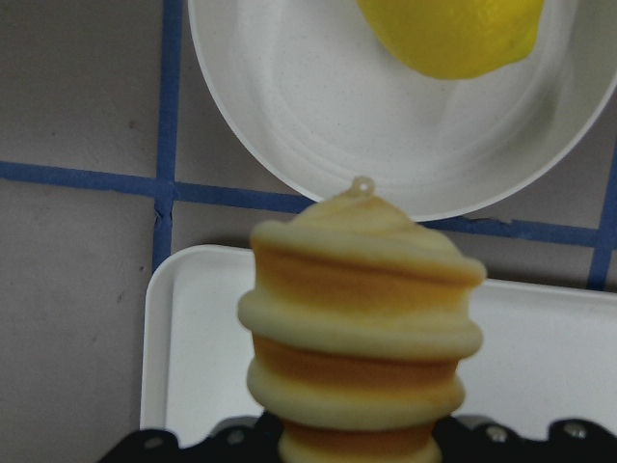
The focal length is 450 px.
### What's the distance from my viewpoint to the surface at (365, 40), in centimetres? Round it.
22 centimetres from the camera.

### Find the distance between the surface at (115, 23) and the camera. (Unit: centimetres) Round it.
That's 23 centimetres.

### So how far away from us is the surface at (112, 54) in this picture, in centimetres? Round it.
It's about 23 centimetres away.

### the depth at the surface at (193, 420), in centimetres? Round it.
The camera is 27 centimetres from the surface at (193, 420).

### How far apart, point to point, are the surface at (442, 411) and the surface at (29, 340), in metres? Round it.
Looks like 0.25 metres.

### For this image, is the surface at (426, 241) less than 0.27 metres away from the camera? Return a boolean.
True

